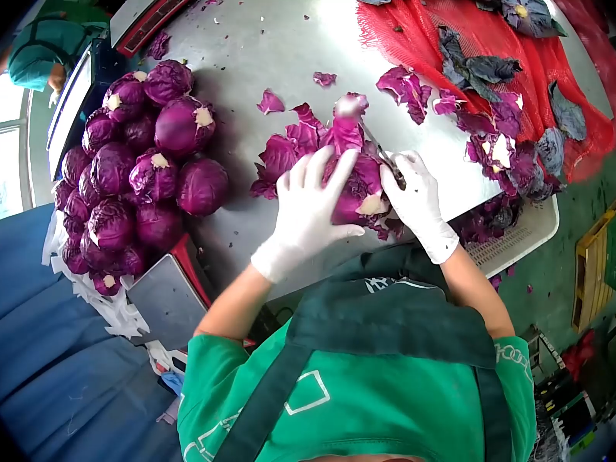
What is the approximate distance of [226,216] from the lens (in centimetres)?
49.9

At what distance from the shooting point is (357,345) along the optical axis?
0.195 metres

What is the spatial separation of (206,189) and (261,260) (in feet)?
0.636

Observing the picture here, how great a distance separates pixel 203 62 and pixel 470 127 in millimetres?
576

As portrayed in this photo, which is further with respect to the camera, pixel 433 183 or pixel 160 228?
pixel 160 228

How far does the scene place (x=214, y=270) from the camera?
0.537m

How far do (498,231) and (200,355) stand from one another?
980 mm

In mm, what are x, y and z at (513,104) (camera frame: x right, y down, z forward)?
(402, -253, 281)

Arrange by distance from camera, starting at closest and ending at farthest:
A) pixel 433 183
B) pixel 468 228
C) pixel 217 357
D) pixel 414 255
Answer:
1. pixel 217 357
2. pixel 433 183
3. pixel 414 255
4. pixel 468 228

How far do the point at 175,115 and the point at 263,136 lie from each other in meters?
0.180

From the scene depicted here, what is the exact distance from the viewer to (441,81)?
1.028 feet

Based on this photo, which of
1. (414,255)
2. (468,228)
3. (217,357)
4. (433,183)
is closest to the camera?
(217,357)

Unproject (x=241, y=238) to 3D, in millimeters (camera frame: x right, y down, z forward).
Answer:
(-145, 15, 500)

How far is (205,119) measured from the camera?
0.374 m

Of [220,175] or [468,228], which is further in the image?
[468,228]

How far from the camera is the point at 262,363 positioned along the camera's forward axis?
0.642 ft

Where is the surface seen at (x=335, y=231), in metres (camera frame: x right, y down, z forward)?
(0.037, 0.001, 0.318)

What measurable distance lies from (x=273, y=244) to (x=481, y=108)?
0.447 metres

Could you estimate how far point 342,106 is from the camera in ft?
1.254

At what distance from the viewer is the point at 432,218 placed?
0.292 metres

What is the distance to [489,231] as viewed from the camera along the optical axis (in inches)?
28.03

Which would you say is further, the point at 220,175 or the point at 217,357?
the point at 220,175

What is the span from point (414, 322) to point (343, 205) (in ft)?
0.613
